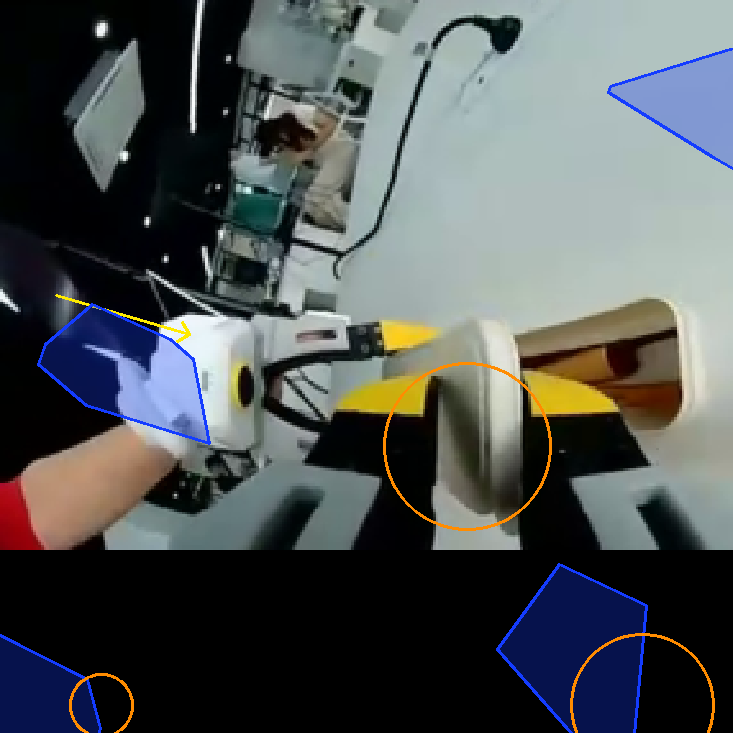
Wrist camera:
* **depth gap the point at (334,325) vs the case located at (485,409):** 0.17 meters
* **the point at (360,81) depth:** 3.41 meters
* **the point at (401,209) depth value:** 0.48 meters
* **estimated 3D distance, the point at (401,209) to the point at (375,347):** 0.27 meters
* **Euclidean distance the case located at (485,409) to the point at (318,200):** 2.30 meters
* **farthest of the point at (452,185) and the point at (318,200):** the point at (318,200)
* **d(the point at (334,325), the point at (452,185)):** 0.18 meters
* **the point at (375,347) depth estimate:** 0.25 meters
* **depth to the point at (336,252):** 2.14 meters
